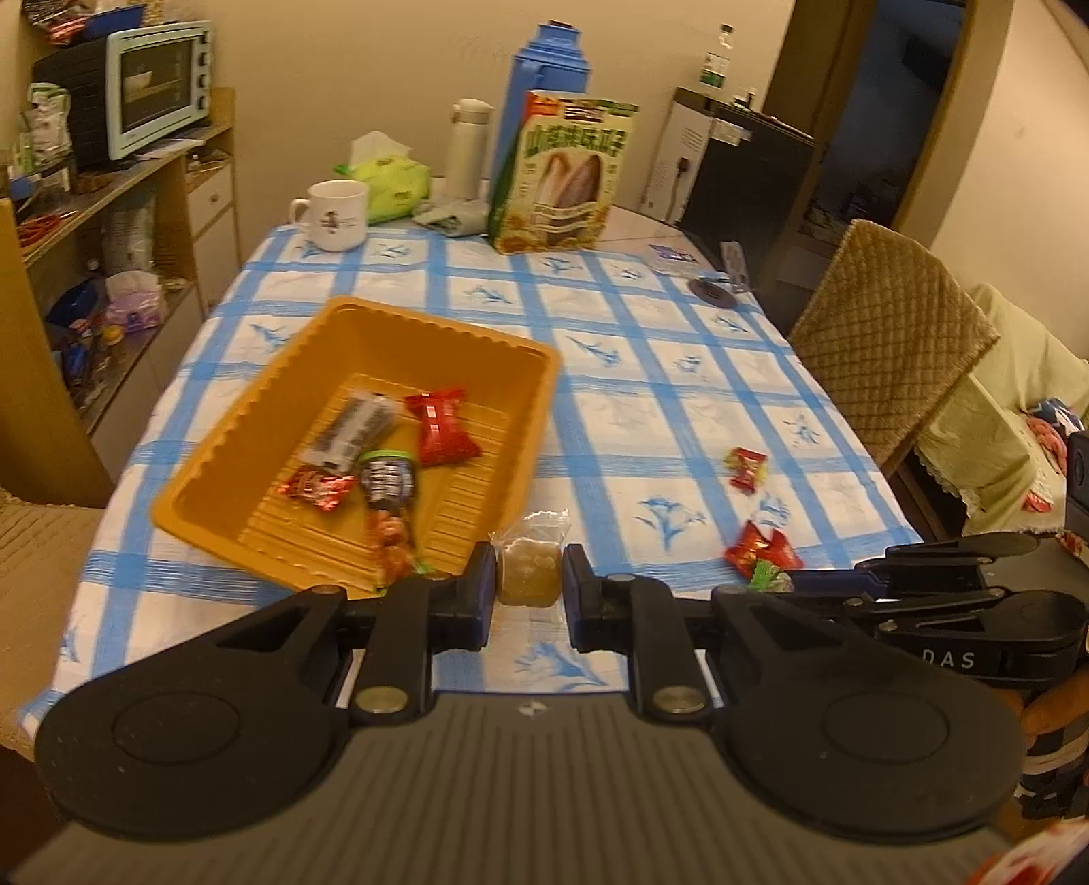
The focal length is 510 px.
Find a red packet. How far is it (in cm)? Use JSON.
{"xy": [441, 428], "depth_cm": 38.9}
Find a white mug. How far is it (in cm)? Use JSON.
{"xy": [337, 214], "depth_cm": 58.3}
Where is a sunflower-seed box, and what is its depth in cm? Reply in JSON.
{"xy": [561, 183], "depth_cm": 65.6}
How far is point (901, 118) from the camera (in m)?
2.73
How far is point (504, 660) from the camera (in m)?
0.29
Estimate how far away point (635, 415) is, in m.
0.49
